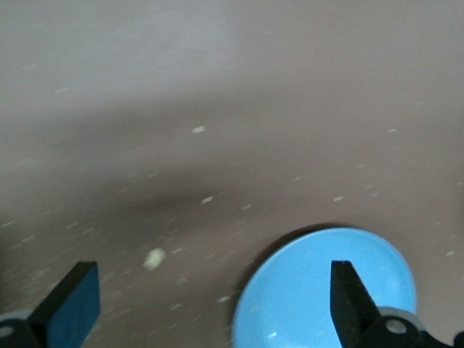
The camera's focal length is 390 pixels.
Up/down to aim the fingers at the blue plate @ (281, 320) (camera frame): down
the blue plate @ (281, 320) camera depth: 40.9 centimetres
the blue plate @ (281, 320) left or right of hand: right
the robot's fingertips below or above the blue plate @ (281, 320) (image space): above
